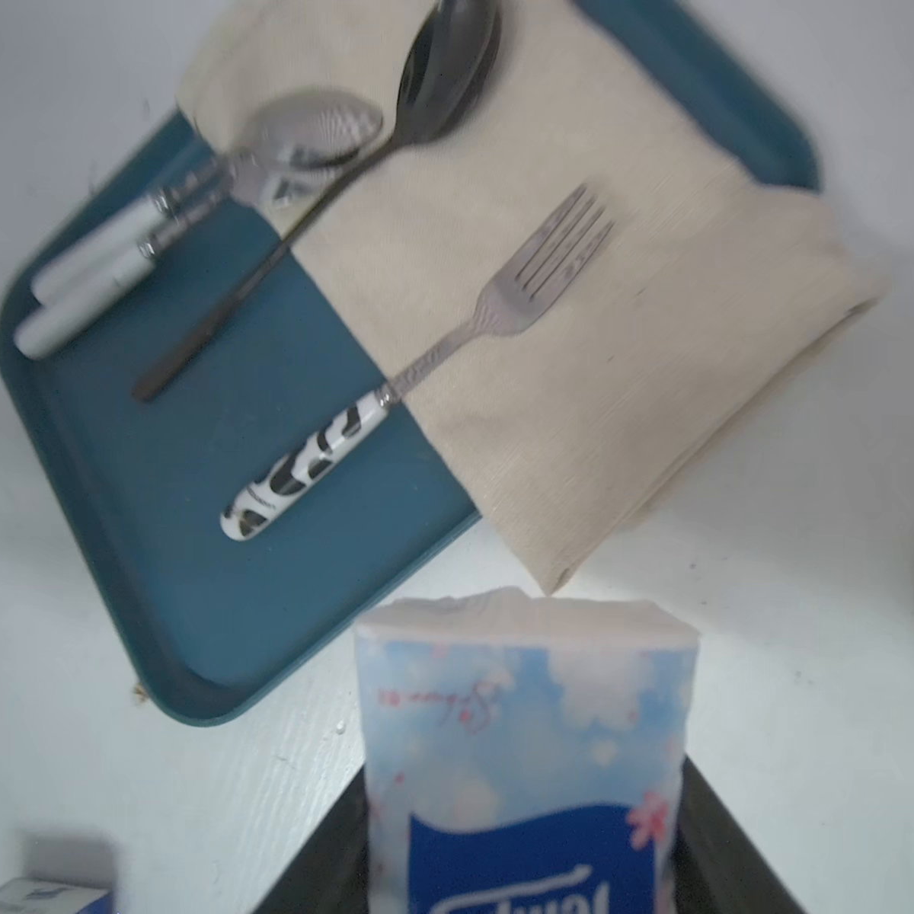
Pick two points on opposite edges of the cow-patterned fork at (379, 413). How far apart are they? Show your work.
Real size ~ 18.0 cm
Edge pixels: (239, 540), (602, 213)
Apparent size = sqrt((602 - 239)**2 + (540 - 213)**2) = 489 px
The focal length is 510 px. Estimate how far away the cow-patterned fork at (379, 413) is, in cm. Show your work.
Distance = focal length * real size / apparent size = 510 * 18.0 / 489 = 18.8 cm
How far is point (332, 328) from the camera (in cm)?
20.9
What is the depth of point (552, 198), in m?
0.187
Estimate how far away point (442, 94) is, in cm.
19.2
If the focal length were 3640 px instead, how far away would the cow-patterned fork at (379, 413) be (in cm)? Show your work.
Distance = focal length * real size / apparent size = 3640 * 18.0 / 489 = 134.0 cm
